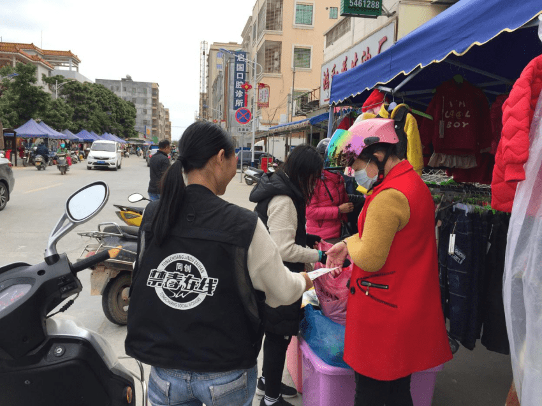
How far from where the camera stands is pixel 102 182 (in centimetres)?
171

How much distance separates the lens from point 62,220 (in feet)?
5.34

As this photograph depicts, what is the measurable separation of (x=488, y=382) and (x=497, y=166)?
224cm

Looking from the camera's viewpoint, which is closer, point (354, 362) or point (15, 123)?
point (354, 362)

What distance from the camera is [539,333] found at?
1.70 metres

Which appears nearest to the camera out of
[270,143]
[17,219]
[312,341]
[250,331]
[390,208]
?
[250,331]

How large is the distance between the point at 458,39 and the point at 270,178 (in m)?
1.54

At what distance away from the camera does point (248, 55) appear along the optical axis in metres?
45.9

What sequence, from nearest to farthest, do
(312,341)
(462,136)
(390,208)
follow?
(390,208)
(312,341)
(462,136)

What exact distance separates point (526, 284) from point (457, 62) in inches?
105

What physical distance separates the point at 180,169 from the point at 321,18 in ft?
132

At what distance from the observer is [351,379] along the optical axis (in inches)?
105

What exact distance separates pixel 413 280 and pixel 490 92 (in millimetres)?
3554

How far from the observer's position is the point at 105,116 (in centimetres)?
5697

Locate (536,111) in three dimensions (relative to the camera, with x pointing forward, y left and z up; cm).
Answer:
(192, -118, 41)

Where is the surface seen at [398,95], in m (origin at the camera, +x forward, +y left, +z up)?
(4.82, -1.42, 1.20)

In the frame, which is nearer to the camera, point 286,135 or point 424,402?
point 424,402

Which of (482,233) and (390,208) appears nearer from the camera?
(390,208)

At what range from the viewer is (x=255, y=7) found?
44.4 meters

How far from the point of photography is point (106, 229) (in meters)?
5.06

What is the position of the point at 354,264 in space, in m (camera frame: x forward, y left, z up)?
(2.25, -0.44, -0.32)

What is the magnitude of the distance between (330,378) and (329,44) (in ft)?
57.6

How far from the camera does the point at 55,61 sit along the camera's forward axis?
78.1 meters
